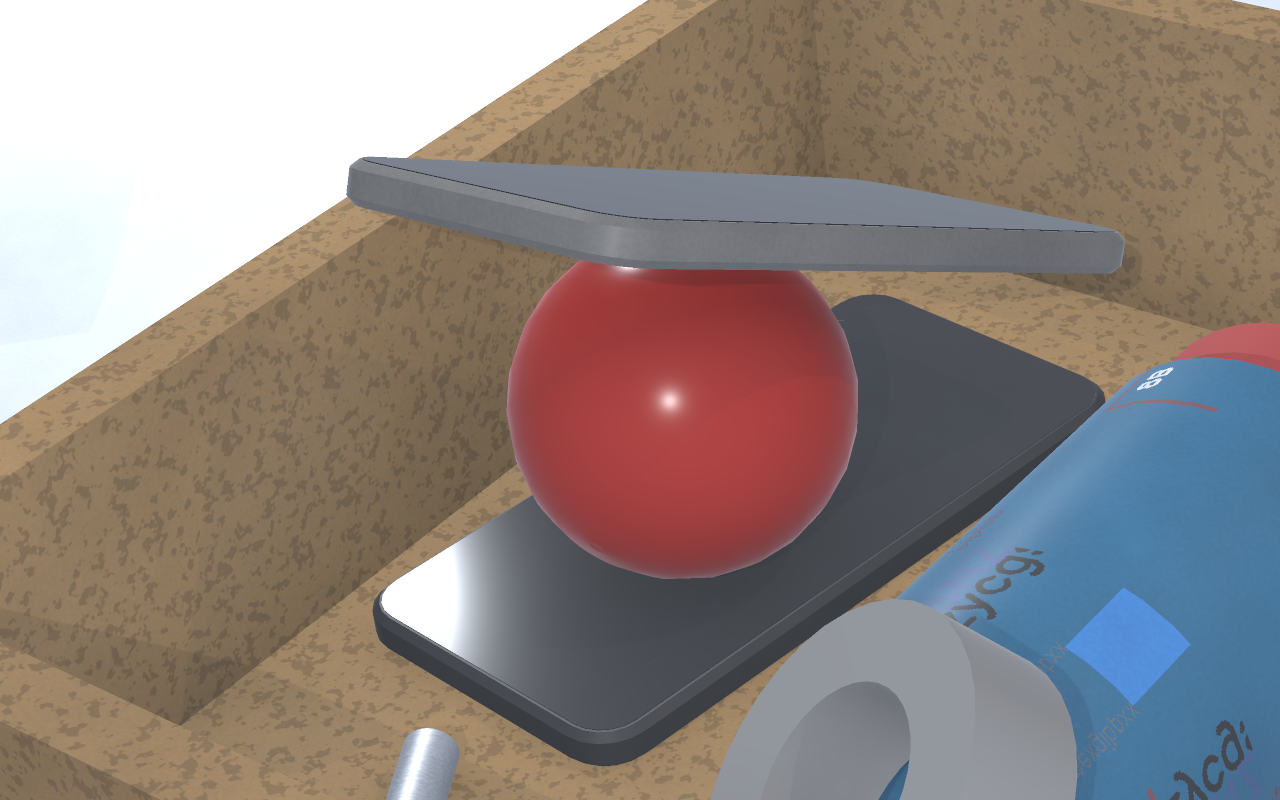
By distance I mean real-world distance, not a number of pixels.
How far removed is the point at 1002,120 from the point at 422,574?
16.9cm

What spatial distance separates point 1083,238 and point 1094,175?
0.08 metres

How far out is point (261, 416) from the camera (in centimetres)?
57.4

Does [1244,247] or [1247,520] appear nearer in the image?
[1247,520]

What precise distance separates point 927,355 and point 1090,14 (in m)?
0.08

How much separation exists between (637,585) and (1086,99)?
151mm

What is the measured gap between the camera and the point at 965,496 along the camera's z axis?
23.74 inches

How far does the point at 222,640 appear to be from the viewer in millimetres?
582

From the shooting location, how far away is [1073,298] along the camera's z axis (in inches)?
26.58

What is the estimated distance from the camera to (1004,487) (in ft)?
2.00

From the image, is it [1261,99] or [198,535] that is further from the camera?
[1261,99]

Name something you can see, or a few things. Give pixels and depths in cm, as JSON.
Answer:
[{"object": "phone", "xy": [728, 219], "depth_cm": 51.2}]

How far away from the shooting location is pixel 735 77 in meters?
0.67

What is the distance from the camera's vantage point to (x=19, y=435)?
53.6 cm

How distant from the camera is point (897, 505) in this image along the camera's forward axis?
602mm

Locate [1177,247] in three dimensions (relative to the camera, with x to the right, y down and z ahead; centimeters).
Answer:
(11.5, -3.3, 65.3)

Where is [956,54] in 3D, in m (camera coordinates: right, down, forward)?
(0.069, -0.075, 0.665)

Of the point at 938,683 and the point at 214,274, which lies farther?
the point at 214,274
